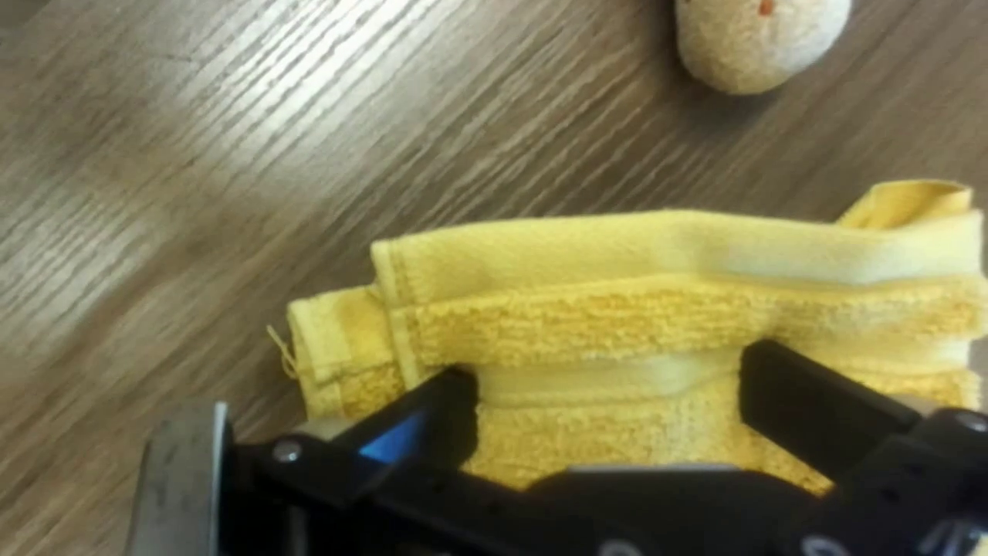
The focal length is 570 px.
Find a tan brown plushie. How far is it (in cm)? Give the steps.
Location: (752, 41)
Endpoints: (678, 47), (830, 47)
Apparent span = 830 − 678 = 152 px
True span ≈ 3.6 cm
Distance = focal length × true span / apparent span = 570 × 3.6 / 152 = 13.5 cm
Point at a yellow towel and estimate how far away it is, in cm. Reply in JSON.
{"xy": [602, 311], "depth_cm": 12.8}
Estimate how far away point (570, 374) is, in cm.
13.5
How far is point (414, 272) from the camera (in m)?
0.129
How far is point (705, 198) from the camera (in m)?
0.156
